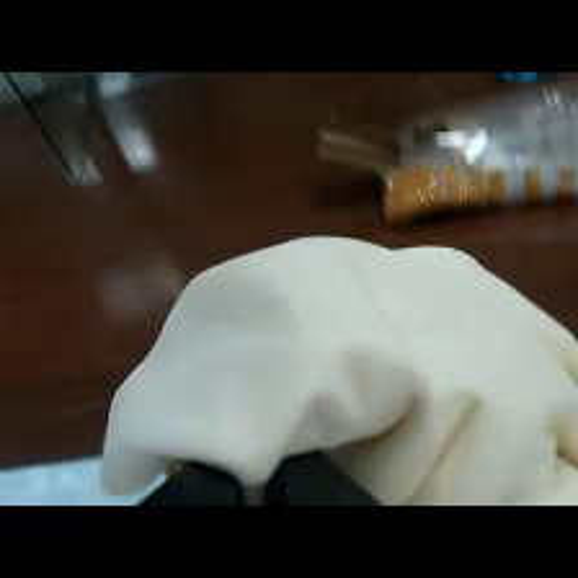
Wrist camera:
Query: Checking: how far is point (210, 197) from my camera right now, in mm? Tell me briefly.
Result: The depth of point (210, 197) is 1690 millimeters.
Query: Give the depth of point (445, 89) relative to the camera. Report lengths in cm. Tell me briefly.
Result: In this image, the depth of point (445, 89) is roughly 172.9 centimeters.
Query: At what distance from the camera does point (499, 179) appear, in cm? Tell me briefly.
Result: Point (499, 179) lies at roughly 144.6 centimeters from the camera.
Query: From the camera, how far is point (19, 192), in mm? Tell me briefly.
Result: Seen from the camera, point (19, 192) lies at a depth of 1930 millimeters.
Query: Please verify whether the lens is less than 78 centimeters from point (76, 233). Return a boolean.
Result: false
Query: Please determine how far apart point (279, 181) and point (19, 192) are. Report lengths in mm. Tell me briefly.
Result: Going straight from point (279, 181) to point (19, 192) covers 879 millimeters.
